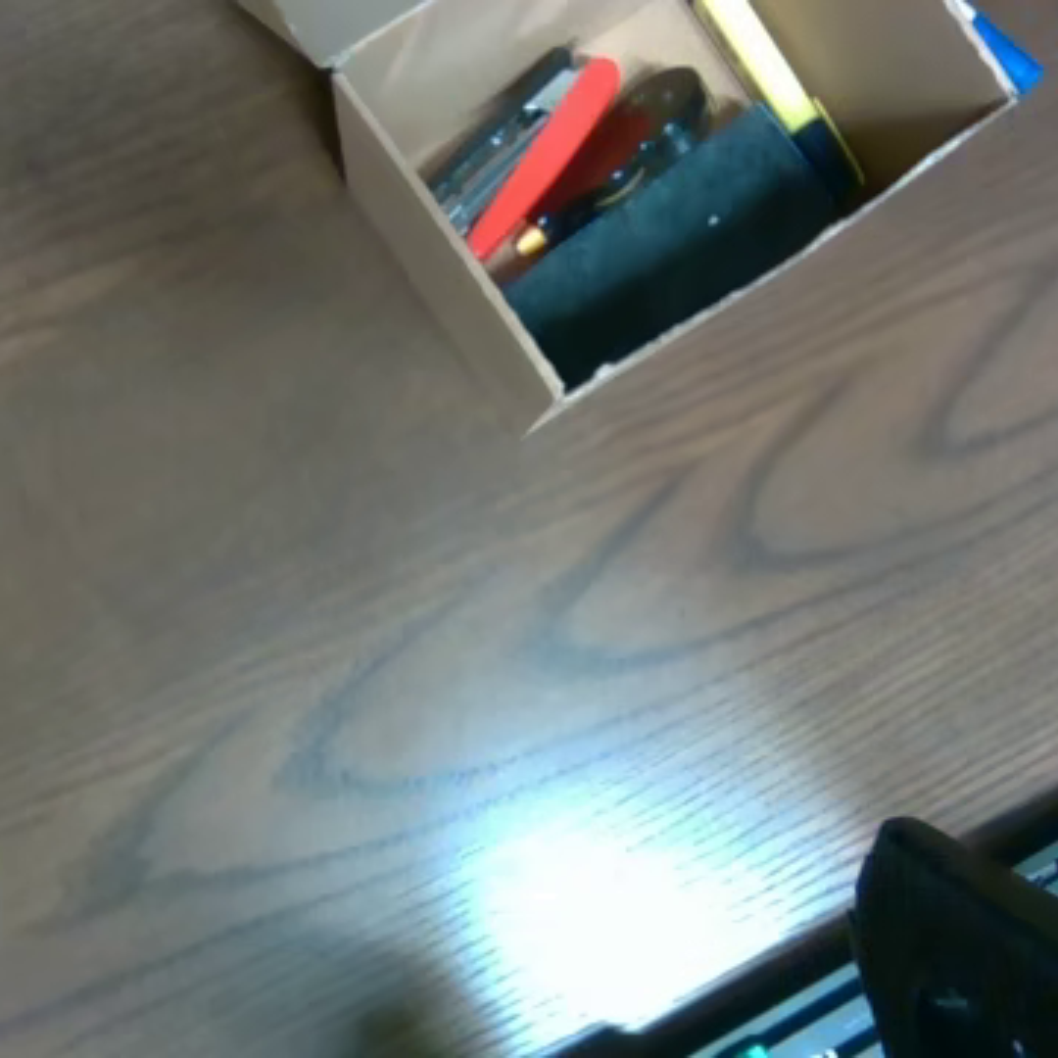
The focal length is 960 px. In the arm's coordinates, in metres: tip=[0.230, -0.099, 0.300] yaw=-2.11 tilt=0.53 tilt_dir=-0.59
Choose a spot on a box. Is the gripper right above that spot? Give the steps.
Box: at (889, 57)
Going straight down, the gripper lands at: (387, 664)
Gap right in the picture ≈ 0.181 m
Gap up in the picture ≈ 0.226 m
Picture right, in the arm's axes = (cos(yaw), sin(yaw)) = (cos(-2.11), sin(-2.11)) = (-0.513, -0.858)
Picture up, in the arm's axes = (-sin(yaw), cos(yaw)) = (0.858, -0.513)
Move = gap right · picture right + gap up · picture up = 0.181 · (-0.513, -0.858) + 0.226 · (0.858, -0.513) = (0.101, -0.271) m
Goal = tip + move = (0.230, -0.099) + (0.101, -0.271) = (0.331, -0.370) m
Distance to move = √(0.101² + (-0.271)²) = 0.289 m
Lined up (within 0.02 m)? 0.289 ≥ 0.02, so no
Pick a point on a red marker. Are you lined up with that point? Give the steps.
Red marker: at (583, 107)
Going straight down, the gripper lands at: (387, 664)
Gap right in the picture ≈ 0.078 m
Gap up in the picture ≈ 0.231 m
Picture right, in the arm's axes = (cos(yaw), sin(yaw)) = (cos(-2.11), sin(-2.11)) = (-0.513, -0.858)
Picture up, in the arm's axes = (-sin(yaw), cos(yaw)) = (0.858, -0.513)
Move = gap right · picture right + gap up · picture up = 0.078 · (-0.513, -0.858) + 0.231 · (0.858, -0.513) = (0.158, -0.185) m
Goal = tip + move = (0.230, -0.099) + (0.158, -0.185) = (0.388, -0.284) m
Distance to move = √(0.158² + (-0.185)²) = 0.243 m
Lined up (within 0.02 m)? 0.243 ≥ 0.02, so no
